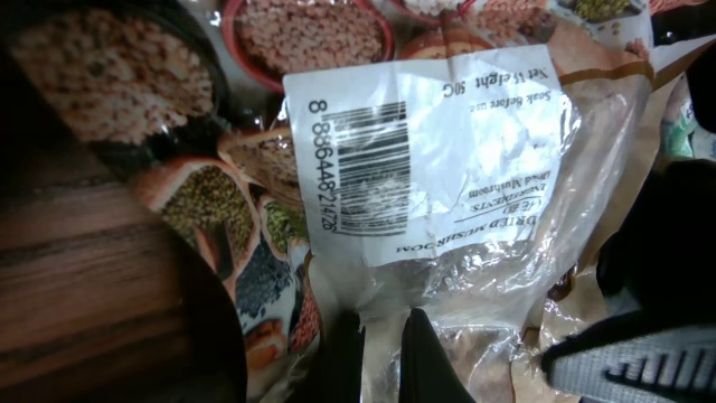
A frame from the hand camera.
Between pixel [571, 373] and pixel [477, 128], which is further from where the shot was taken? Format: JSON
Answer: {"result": "pixel [571, 373]"}
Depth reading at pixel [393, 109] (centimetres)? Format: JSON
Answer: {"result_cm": 6.0}
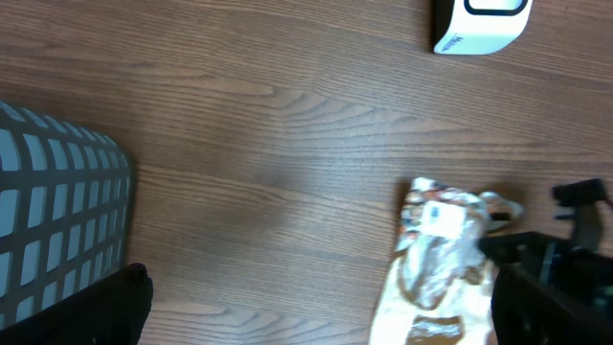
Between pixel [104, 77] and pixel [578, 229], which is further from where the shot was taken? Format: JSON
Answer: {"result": "pixel [104, 77]"}
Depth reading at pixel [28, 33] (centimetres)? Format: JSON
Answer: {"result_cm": 36.2}
